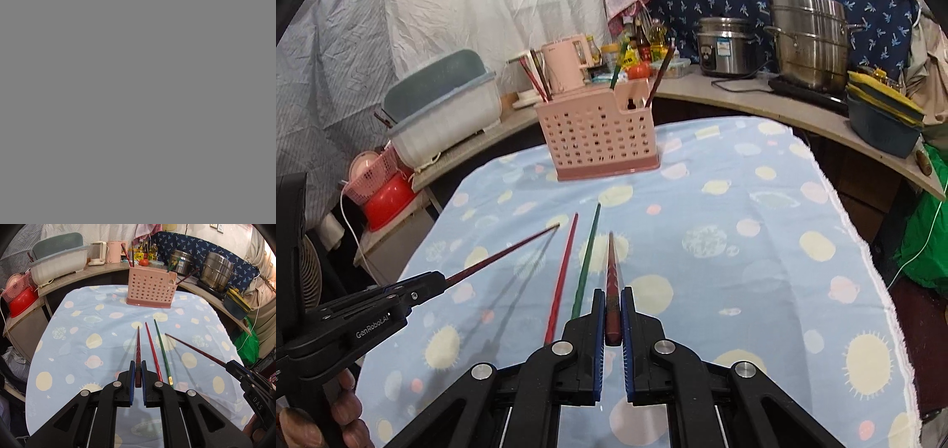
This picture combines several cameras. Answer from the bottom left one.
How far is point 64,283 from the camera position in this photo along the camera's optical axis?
40.6cm

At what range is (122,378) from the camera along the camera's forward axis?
87 mm

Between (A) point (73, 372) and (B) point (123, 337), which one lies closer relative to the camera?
(A) point (73, 372)

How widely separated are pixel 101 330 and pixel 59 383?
0.19 meters

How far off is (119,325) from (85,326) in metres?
0.10

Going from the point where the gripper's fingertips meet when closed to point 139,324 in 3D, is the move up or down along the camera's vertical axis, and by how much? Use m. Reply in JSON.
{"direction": "up", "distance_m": 0.071}

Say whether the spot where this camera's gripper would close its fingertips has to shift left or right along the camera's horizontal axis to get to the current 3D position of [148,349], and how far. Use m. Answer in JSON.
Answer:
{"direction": "right", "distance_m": 0.026}

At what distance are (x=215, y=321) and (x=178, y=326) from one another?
23.9 centimetres

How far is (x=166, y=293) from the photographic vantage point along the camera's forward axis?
0.37 metres

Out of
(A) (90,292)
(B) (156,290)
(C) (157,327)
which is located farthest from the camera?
(A) (90,292)

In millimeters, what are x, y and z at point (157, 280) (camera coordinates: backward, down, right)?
(-329, -193, 67)

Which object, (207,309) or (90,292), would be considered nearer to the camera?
(90,292)

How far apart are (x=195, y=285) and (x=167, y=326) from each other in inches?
28.21

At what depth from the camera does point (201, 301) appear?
0.49 m

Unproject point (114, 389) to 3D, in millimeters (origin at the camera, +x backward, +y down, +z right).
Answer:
(-67, 38, -17)

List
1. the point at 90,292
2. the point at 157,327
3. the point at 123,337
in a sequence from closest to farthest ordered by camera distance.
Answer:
the point at 123,337, the point at 157,327, the point at 90,292

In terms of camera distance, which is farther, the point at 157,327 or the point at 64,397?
the point at 157,327

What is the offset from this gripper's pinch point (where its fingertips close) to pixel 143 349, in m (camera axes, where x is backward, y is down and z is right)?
(-0.141, -0.001, 0.014)

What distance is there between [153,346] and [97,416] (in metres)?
0.24

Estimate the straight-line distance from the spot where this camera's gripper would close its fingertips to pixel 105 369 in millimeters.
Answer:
122

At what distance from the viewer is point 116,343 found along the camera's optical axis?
27.4 centimetres

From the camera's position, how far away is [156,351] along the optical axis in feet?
0.88

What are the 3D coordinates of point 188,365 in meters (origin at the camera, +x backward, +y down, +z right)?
(-0.250, 0.078, 0.134)

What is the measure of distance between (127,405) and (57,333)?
12.65 inches

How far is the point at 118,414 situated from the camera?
0.16m

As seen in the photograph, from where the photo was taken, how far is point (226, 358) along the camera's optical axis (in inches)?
10.48

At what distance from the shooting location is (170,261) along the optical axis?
851 millimetres
